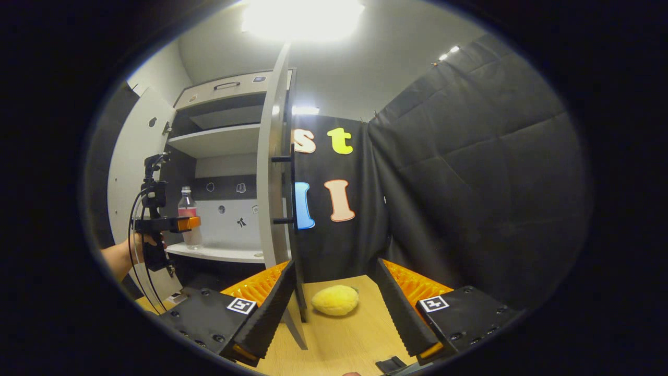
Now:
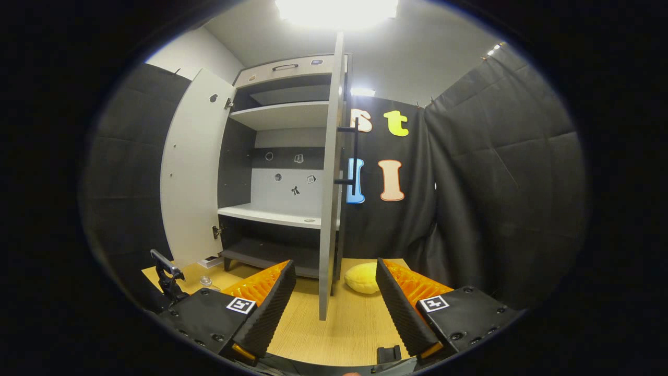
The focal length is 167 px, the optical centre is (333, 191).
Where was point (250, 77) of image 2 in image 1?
[191, 97]
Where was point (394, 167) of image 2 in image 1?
[341, 186]
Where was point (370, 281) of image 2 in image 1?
[339, 304]
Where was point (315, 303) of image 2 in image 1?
[289, 334]
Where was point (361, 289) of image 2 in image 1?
[333, 312]
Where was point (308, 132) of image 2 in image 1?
[250, 158]
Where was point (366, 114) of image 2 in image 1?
[309, 134]
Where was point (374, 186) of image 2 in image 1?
[323, 208]
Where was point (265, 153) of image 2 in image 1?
[206, 184]
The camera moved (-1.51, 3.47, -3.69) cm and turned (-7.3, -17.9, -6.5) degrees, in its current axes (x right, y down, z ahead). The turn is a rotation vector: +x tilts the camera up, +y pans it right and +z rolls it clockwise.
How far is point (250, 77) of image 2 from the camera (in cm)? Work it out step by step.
Same point in image 1: (191, 97)
Lens distortion: too large to triangulate
Depth ≈ 53.5 cm
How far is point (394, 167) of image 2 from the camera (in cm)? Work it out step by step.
Same point in image 1: (341, 186)
Lens distortion: small
Corrected for the turn = (341, 186) rotated by (7.3, 17.9, 6.5) degrees = (398, 167)
Parallax in x = 398 - 394 = 4 px, too small to triangulate
Depth ≈ 104.3 cm
